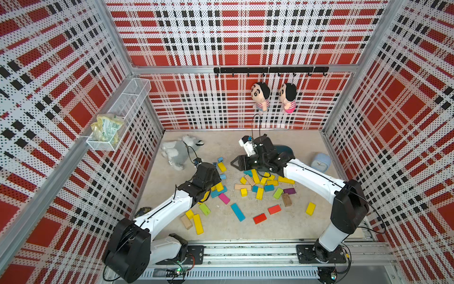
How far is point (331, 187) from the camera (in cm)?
48.2
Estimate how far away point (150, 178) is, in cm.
99.8
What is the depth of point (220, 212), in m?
0.872
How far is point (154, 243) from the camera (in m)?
0.537
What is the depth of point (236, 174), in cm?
101.1
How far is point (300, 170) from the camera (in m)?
0.559
